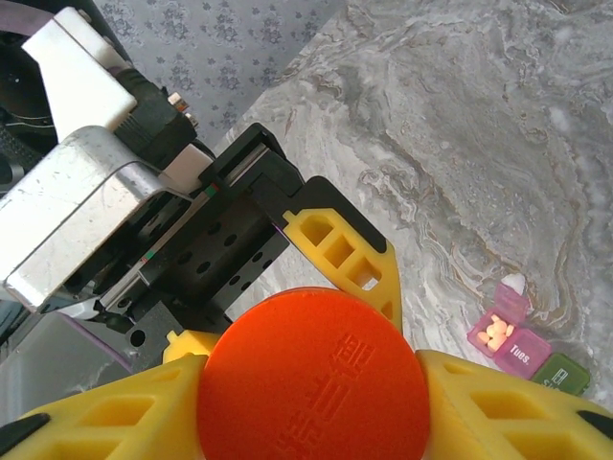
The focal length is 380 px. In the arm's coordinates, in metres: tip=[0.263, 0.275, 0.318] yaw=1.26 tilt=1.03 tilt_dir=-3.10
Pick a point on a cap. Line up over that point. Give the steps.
Cap: at (317, 374)
Going straight down, the gripper lands at: (312, 372)
Gap right in the picture ≈ 0.010 m
Gap up in the picture ≈ -0.003 m
Picture right, in the arm's axes = (cos(yaw), sin(yaw)) = (cos(1.26), sin(1.26)) = (0.306, 0.952)
Picture up, in the arm's axes = (-sin(yaw), cos(yaw)) = (-0.952, 0.306)
Move = gap right · picture right + gap up · picture up = 0.010 · (0.306, 0.952) + (-0.003) · (-0.952, 0.306) = (0.006, 0.009) m
Goal = tip + move = (0.263, 0.275) + (0.006, 0.009) = (0.269, 0.284) m
Length of the move = √(0.006² + 0.009²) = 0.011 m
Lined up before the move (within 0.02 m)? 0.011 < 0.02, so yes
